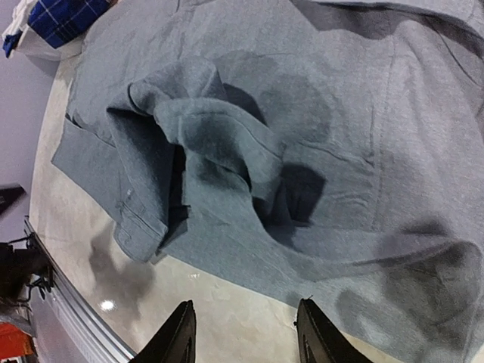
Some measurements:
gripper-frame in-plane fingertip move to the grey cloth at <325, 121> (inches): 2.1 to the right, 2.2 up
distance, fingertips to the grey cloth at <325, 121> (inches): 4.9
